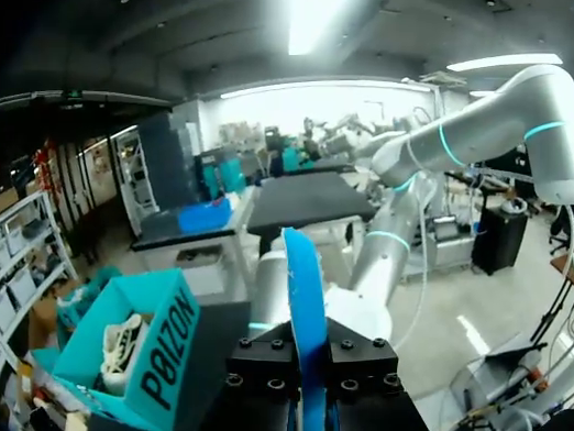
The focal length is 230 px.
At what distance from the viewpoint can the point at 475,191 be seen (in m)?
1.558

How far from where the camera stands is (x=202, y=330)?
54.9cm

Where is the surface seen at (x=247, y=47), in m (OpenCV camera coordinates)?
(-0.896, -3.471, 3.842)

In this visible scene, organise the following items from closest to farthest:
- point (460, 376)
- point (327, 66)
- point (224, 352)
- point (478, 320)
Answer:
point (224, 352) → point (460, 376) → point (478, 320) → point (327, 66)

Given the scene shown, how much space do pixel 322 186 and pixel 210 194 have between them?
2.942ft

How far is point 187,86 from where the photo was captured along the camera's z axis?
16.036ft

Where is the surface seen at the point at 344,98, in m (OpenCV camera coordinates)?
(1.324, -2.892, 5.049)

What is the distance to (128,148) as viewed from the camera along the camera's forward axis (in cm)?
336.0

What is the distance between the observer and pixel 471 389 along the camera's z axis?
512mm

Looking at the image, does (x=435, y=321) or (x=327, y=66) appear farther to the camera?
(x=327, y=66)

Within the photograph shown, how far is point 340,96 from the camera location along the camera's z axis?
504.5 centimetres

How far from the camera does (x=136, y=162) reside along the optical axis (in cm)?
333.2

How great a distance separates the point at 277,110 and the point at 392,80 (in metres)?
2.883

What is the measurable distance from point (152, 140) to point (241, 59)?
435.9 cm

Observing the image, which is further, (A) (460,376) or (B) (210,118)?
(B) (210,118)

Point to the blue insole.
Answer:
[305, 298]

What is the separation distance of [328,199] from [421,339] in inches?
42.44

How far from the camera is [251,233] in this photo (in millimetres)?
1217
